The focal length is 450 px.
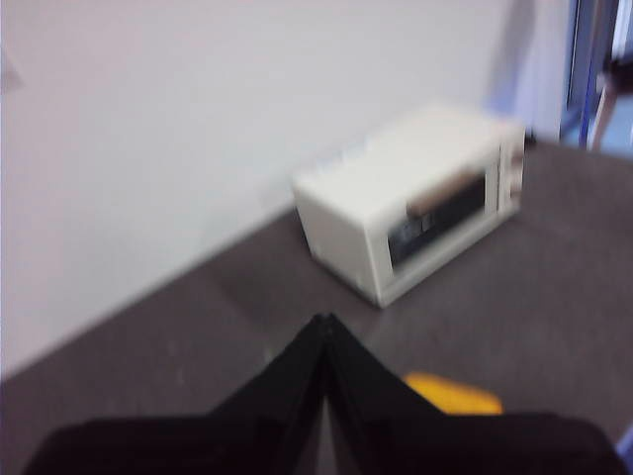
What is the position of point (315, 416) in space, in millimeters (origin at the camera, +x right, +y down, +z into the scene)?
(-2, 41, 104)

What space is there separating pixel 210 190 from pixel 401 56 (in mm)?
561

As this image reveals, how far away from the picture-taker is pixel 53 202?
2.443 ft

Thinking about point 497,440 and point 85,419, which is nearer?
point 497,440

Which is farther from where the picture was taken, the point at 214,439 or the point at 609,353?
the point at 609,353

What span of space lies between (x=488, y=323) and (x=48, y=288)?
74.7 centimetres

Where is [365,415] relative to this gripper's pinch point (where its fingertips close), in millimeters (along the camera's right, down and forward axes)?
(6, 0, -46)

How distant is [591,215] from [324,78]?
1.936 ft

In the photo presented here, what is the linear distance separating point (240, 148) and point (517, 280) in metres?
0.58

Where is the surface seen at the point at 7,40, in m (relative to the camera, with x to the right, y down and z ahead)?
(-0.442, -0.277, 0.624)

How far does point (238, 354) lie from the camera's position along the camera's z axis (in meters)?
0.75

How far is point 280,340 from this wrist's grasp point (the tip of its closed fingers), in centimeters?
64.9

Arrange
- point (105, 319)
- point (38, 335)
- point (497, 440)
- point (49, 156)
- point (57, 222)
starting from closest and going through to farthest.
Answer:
point (497, 440), point (49, 156), point (57, 222), point (38, 335), point (105, 319)

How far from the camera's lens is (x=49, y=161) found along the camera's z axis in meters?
0.72

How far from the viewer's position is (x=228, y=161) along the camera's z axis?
3.000 ft

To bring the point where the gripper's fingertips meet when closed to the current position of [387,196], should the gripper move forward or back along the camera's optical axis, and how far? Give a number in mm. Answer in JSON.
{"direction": "forward", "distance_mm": 526}

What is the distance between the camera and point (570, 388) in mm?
582

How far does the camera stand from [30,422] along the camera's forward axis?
73.8 centimetres

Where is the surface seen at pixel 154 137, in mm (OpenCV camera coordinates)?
(-301, -181, 802)

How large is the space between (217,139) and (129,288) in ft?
1.13

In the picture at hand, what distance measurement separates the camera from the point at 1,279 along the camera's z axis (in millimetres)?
745

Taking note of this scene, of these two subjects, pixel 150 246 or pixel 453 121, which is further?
pixel 150 246

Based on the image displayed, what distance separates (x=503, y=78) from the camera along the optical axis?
1.38 m

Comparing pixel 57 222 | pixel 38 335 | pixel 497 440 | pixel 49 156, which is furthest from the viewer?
pixel 38 335

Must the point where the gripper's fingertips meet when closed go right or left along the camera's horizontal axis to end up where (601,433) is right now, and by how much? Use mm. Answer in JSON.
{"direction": "right", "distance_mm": 33}

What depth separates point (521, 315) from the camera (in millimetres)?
682

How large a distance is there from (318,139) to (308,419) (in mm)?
974
